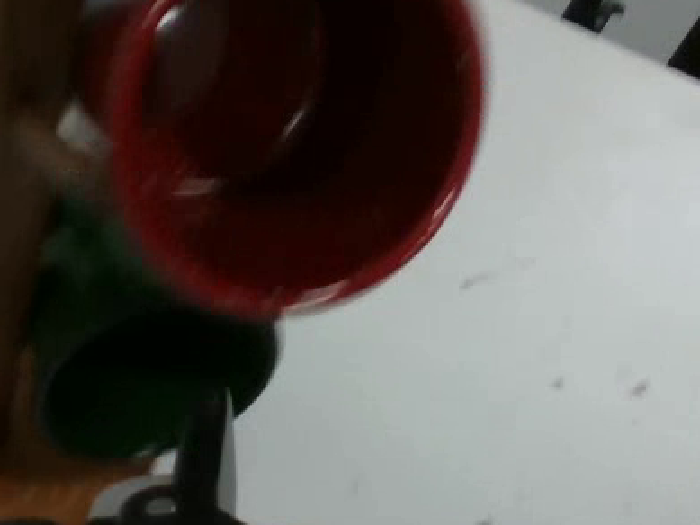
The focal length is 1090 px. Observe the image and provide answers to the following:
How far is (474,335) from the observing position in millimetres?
567

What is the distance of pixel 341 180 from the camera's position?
0.324 metres

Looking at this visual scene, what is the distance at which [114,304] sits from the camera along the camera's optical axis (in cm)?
32.9

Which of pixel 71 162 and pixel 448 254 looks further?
pixel 448 254

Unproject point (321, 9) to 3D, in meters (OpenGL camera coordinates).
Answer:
(-0.009, 0.077, -0.335)

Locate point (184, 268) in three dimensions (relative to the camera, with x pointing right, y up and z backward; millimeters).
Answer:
(-38, -1, -250)

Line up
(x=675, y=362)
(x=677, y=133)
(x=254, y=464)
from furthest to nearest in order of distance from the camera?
(x=677, y=133), (x=675, y=362), (x=254, y=464)

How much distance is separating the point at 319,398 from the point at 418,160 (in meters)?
0.220

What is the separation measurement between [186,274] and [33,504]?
19.6 centimetres

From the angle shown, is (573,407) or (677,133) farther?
(677,133)

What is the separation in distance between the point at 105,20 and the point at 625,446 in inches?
14.26

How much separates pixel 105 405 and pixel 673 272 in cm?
38.2

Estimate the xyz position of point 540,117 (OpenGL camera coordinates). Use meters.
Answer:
(0.122, 0.093, -0.709)

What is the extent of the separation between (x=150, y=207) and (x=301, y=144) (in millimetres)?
109

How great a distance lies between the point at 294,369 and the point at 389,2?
0.243 meters

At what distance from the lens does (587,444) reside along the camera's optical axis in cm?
53.4

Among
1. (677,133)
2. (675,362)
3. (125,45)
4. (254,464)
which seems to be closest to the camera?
(125,45)

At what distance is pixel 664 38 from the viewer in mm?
1213

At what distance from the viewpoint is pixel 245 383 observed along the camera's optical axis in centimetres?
39.1

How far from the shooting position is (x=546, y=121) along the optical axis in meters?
0.709

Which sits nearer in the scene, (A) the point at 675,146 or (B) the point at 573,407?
(B) the point at 573,407

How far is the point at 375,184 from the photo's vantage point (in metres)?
0.311

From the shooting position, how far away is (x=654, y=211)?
26.79 inches
